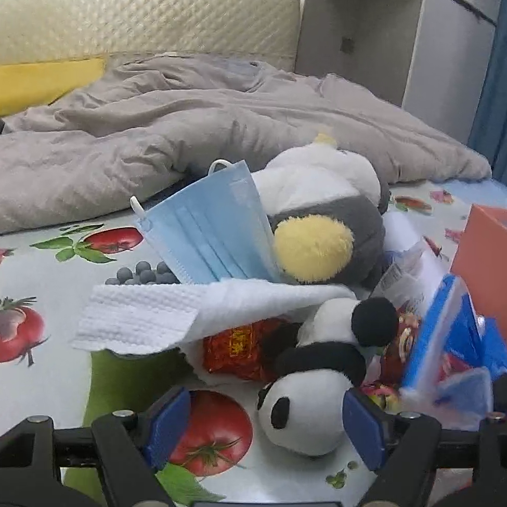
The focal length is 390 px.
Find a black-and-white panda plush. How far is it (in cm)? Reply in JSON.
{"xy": [301, 406], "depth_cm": 21.0}
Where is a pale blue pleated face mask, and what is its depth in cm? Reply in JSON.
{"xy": [209, 231], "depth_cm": 28.8}
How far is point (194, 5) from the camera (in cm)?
135.3
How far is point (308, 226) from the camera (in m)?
0.269
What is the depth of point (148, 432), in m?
0.098
